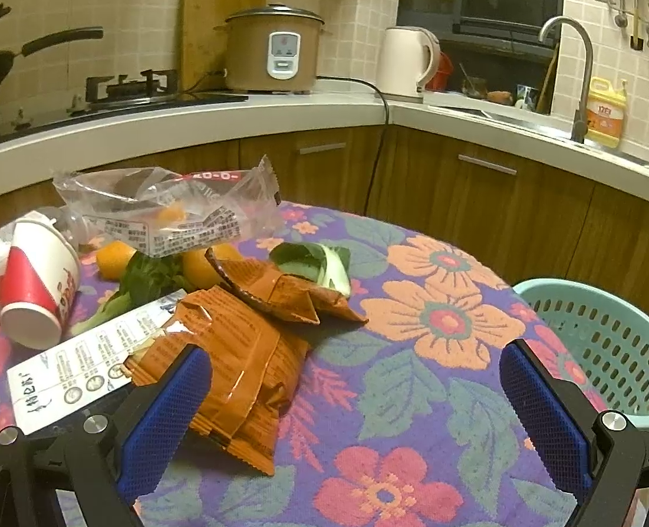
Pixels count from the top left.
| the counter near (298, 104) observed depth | 24.1 in |
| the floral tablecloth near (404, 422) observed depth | 7.3 in |
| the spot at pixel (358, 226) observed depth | 15.6 in |
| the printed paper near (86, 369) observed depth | 6.1 in |
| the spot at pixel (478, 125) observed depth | 27.6 in |
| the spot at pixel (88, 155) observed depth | 14.5 in |
